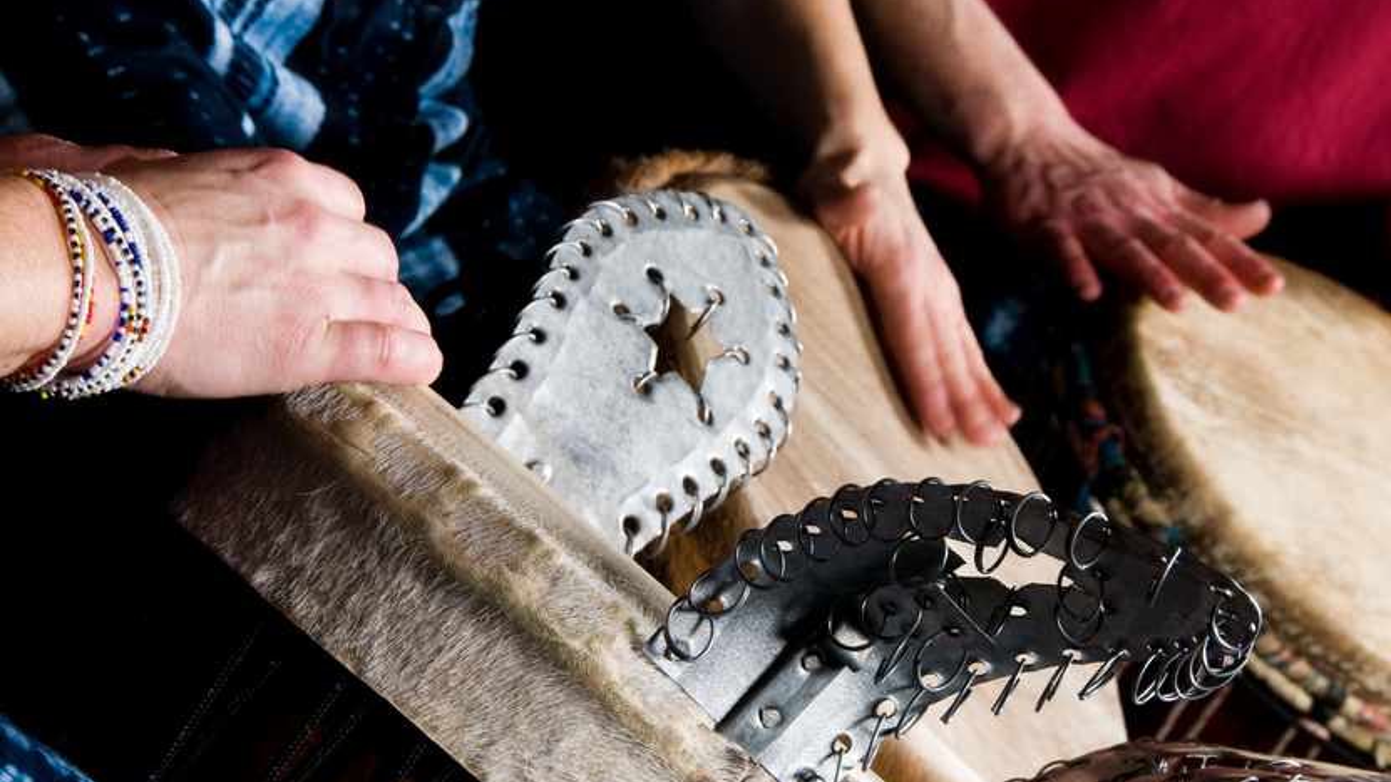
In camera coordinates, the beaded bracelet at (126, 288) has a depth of 50 centimetres.
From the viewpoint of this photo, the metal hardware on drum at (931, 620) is 49 centimetres away.
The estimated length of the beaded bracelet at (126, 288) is 6 centimetres.
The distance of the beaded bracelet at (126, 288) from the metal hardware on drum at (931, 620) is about 29 centimetres.
